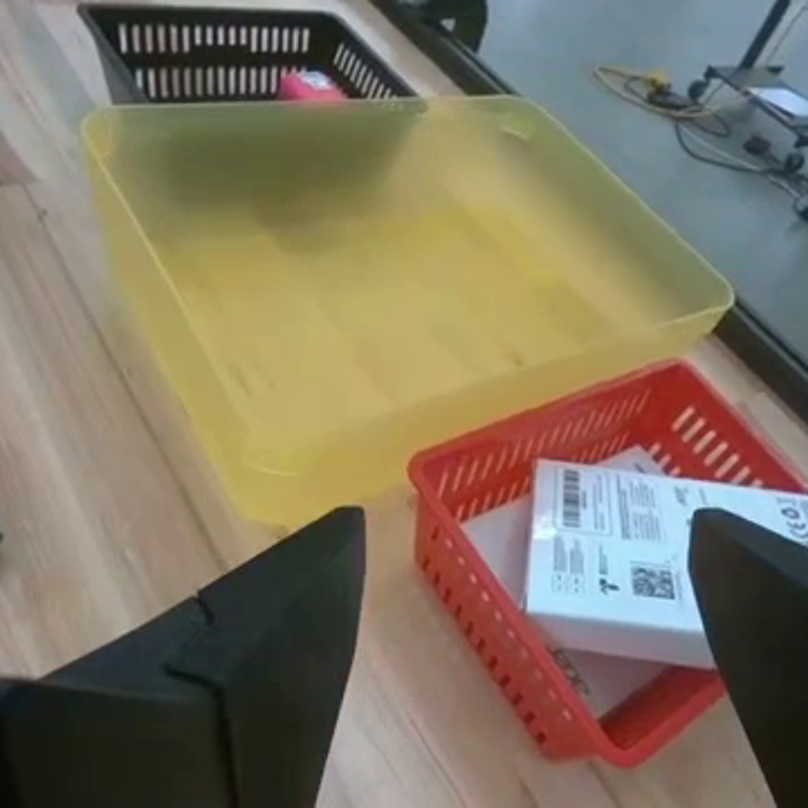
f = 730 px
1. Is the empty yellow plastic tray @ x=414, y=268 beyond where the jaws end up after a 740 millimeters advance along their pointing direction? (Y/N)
N
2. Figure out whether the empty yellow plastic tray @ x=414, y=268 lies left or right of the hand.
Going by the photo, left.
